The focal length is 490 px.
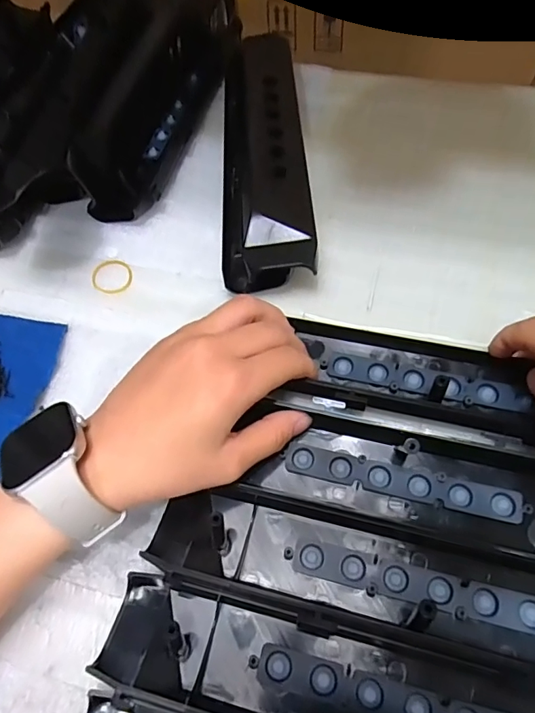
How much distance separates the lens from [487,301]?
1.080 ft

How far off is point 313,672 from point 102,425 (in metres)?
0.156

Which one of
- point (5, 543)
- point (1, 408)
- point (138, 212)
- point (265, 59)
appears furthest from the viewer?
point (265, 59)

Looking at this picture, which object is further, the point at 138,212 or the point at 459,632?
the point at 138,212

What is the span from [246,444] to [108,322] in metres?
0.153

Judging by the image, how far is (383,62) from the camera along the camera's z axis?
0.893 m

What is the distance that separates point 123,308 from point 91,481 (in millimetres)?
155

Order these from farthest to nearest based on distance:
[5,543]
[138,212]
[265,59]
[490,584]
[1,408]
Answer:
[265,59] > [138,212] > [1,408] > [490,584] > [5,543]

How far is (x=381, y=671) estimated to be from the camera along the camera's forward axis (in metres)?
0.231

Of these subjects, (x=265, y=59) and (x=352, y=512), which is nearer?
(x=352, y=512)

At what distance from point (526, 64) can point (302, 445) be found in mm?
943

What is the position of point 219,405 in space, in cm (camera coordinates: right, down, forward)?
(-2.2, 2.3, 22.9)

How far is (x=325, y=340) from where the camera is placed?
0.322 meters

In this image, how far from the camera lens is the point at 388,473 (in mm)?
275

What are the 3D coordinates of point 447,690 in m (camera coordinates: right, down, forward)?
(0.083, 0.155, 0.226)

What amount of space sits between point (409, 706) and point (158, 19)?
20.02 inches

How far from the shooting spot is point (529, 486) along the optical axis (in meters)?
0.270

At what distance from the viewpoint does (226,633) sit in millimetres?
244

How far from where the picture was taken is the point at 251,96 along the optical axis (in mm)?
389

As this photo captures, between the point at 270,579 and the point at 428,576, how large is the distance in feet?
0.265

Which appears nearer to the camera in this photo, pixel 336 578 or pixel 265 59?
pixel 336 578

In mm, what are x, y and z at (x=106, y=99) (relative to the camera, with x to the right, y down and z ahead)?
(-118, -189, 360)

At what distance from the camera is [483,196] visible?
0.378 m
